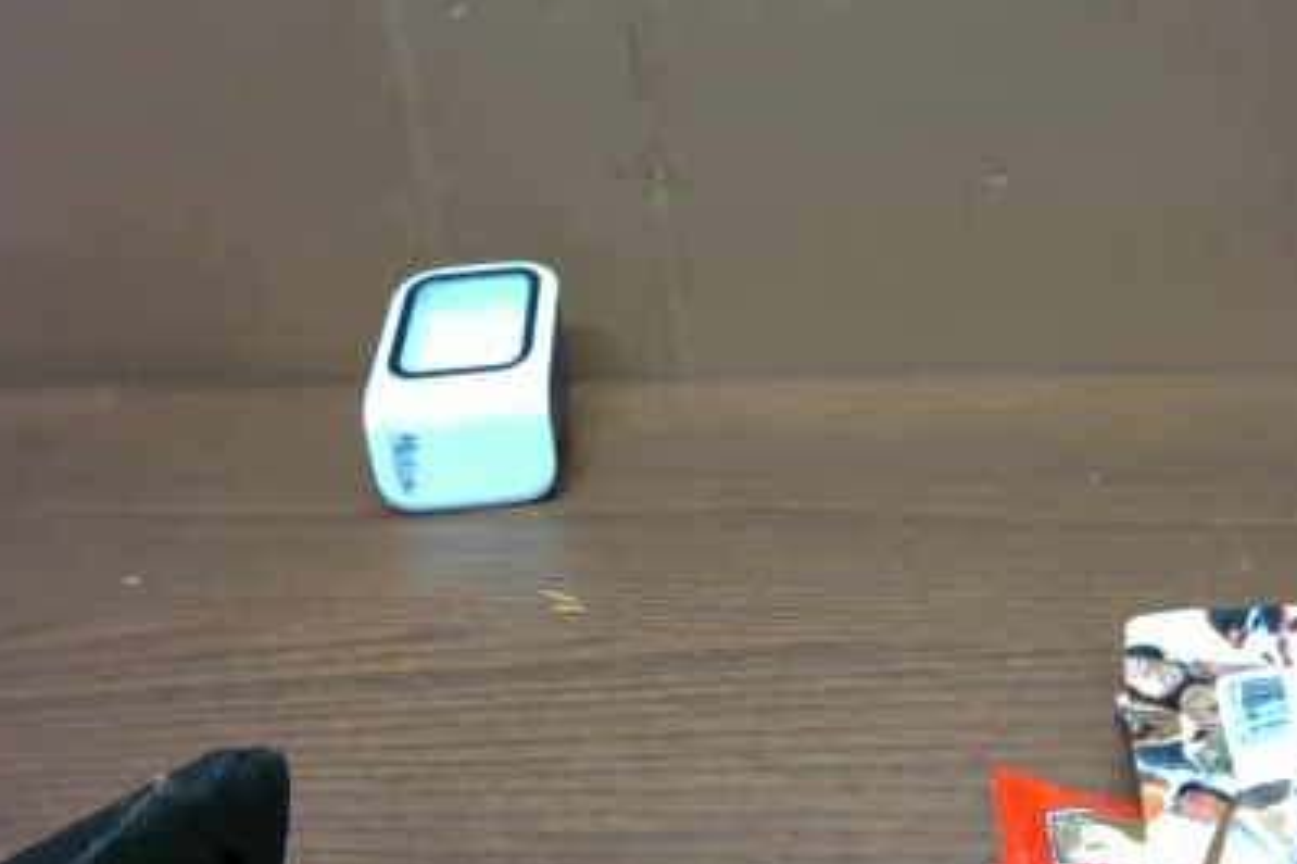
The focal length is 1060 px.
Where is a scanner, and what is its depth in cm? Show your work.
Location: (464, 386)
Edges: (365, 390), (557, 385)
Span in the image = √((557 − 365)² + (390 − 385)²) = 192 px
Physical span ≈ 9.5 cm
Depth = focal length × physical span / span in the image = 1060 × 9.5 / 192 = 52.4 cm
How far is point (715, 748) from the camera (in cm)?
36.4
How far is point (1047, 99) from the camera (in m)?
0.560
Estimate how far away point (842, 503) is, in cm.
50.7
